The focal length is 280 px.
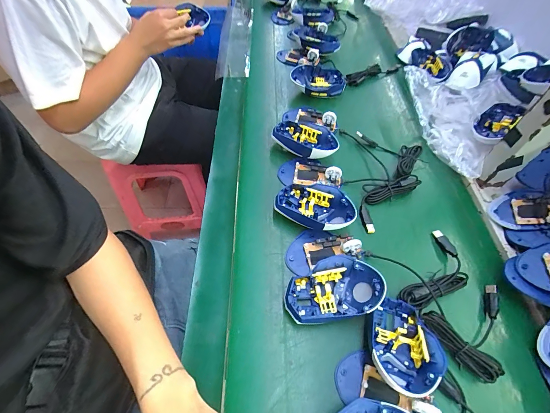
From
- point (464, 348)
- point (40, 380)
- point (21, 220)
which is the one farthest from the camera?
point (464, 348)

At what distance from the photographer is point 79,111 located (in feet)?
2.157

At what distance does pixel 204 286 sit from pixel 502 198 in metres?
0.489

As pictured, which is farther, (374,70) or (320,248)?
(374,70)

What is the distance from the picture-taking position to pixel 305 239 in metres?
0.416

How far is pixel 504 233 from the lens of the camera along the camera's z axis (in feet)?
1.412

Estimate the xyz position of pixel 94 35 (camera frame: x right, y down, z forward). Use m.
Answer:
(-0.363, -0.344, 0.561)

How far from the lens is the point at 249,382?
31.8 centimetres

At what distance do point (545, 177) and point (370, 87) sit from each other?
369mm

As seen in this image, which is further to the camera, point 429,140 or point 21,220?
point 429,140

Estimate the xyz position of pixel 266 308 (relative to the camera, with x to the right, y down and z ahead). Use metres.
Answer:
(-0.011, 0.132, 0.361)

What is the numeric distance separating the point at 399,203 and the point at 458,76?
35.3 centimetres

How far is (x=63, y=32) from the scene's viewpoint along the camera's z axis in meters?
0.513

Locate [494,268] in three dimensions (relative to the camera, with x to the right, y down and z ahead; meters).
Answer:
(0.322, 0.091, 0.408)

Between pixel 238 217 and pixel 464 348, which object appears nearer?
pixel 464 348

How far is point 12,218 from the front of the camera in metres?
0.245

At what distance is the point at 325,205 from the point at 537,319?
1.029ft

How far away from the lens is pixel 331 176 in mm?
466

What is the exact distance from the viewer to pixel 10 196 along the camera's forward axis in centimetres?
23.2

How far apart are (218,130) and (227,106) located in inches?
2.62

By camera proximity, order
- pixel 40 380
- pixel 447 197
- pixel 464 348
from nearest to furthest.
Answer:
pixel 40 380 → pixel 464 348 → pixel 447 197

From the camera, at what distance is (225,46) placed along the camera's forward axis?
2.296 feet

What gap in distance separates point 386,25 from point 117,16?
68.5 centimetres
